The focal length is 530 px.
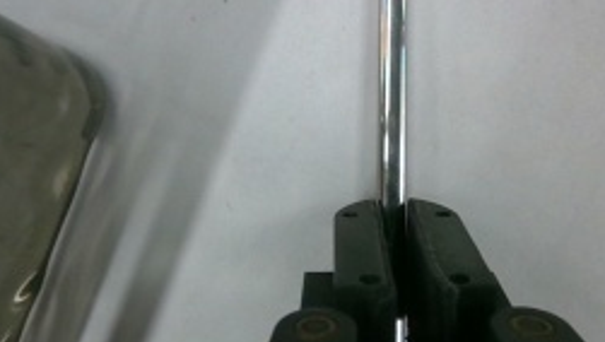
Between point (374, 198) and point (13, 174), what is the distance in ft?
0.209

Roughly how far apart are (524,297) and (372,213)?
0.043m

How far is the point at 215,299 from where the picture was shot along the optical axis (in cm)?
11.1

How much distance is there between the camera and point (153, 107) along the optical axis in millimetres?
112

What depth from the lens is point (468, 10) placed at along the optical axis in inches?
4.23

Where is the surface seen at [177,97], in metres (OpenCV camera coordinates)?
(-0.025, -0.015, 0.112)

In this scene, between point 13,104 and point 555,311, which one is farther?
point 555,311

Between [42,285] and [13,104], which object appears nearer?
[13,104]

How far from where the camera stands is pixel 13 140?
0.084m

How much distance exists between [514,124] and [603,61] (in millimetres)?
23

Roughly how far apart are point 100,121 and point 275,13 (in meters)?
0.042

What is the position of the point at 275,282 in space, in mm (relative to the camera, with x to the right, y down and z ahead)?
(-5, 24, 110)

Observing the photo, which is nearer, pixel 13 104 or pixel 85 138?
pixel 13 104

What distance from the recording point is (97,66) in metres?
0.112

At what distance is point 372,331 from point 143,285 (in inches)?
2.33

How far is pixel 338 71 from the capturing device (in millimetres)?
109

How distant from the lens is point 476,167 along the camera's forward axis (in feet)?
0.353

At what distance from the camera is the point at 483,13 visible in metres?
0.107

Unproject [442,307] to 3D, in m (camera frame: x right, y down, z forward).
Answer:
(0.020, 0.019, 0.070)

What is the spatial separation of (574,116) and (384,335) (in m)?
0.067

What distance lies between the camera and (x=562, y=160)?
0.106m
